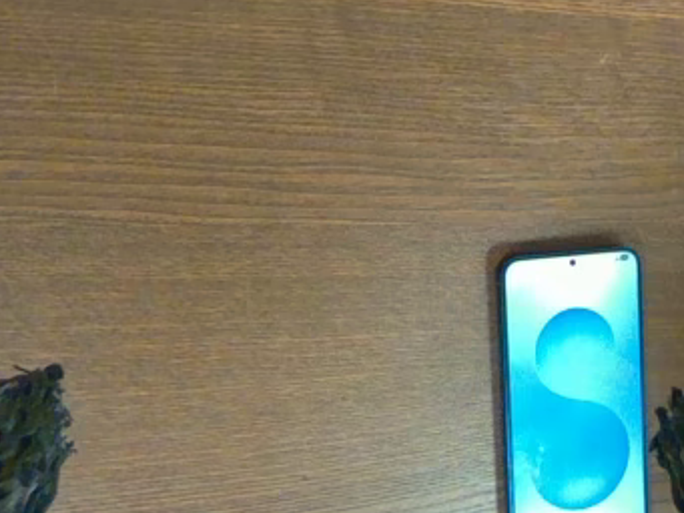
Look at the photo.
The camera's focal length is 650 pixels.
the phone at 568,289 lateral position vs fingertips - right: 10 centimeters
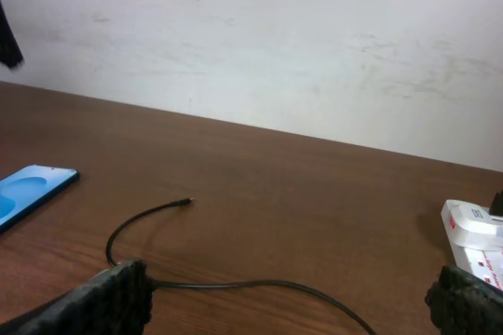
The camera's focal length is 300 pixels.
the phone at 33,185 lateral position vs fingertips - left: 33 centimeters
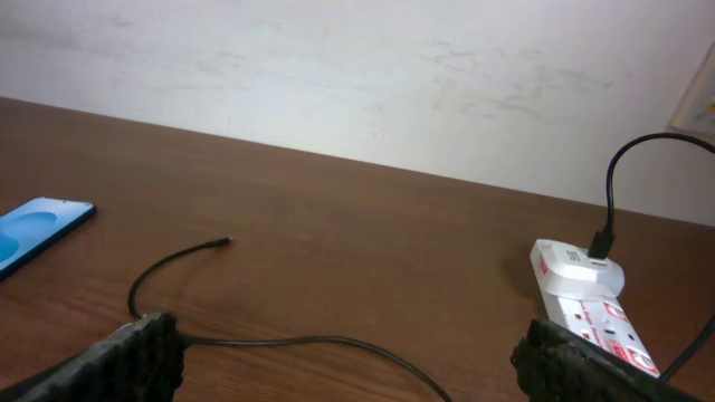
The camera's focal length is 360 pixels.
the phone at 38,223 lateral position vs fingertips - left: 33 centimeters
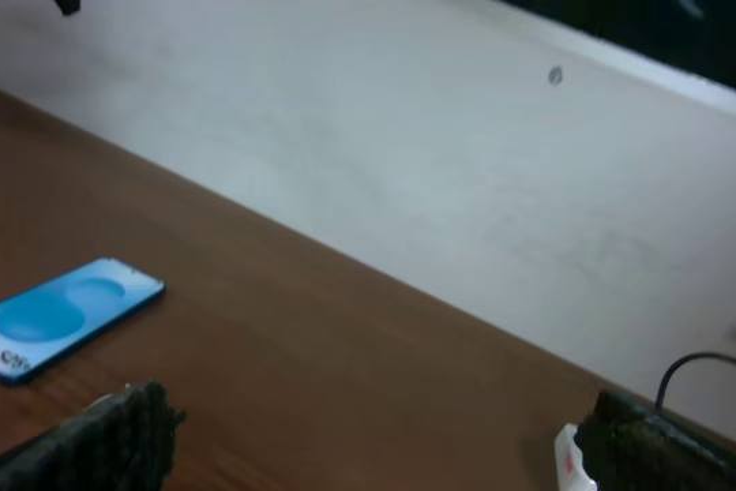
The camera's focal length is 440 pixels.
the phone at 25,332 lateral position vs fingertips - left: 27 centimeters
